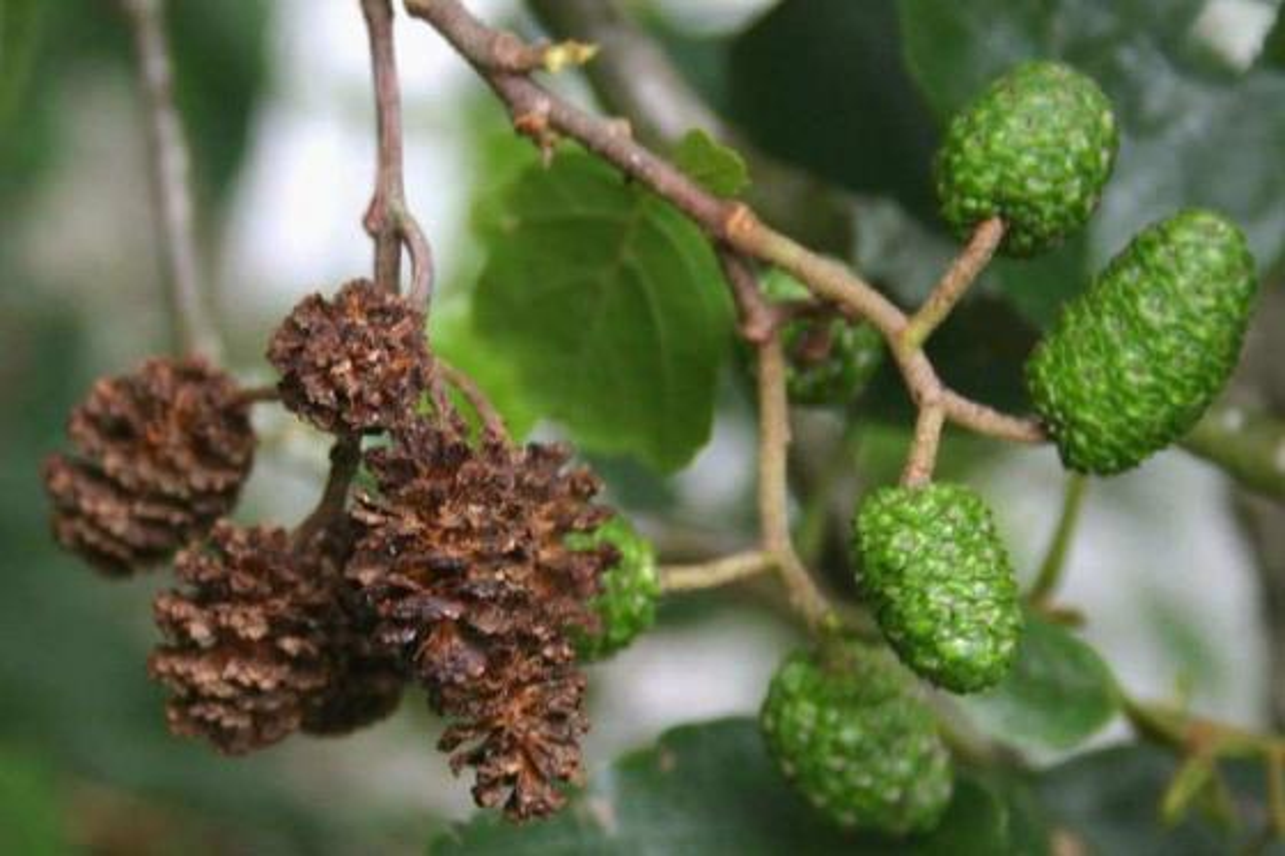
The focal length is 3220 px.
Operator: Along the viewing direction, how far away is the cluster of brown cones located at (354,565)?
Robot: around 188 mm
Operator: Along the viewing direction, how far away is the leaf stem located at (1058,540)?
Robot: around 259 mm
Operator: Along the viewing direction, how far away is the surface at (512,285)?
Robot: around 249 mm
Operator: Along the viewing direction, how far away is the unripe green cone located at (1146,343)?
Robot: around 200 mm
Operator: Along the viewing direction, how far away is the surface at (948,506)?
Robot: around 194 mm
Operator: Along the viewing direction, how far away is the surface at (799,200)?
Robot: around 266 mm
